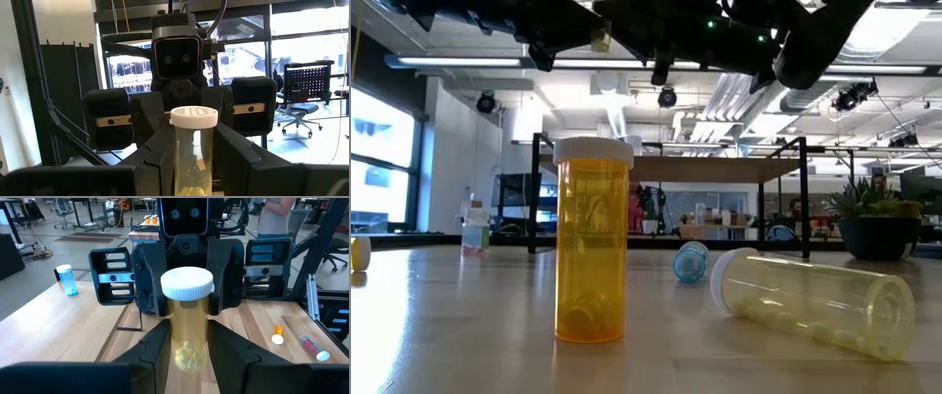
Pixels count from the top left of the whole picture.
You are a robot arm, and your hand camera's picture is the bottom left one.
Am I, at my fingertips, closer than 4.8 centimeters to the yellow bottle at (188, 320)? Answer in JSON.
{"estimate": true}

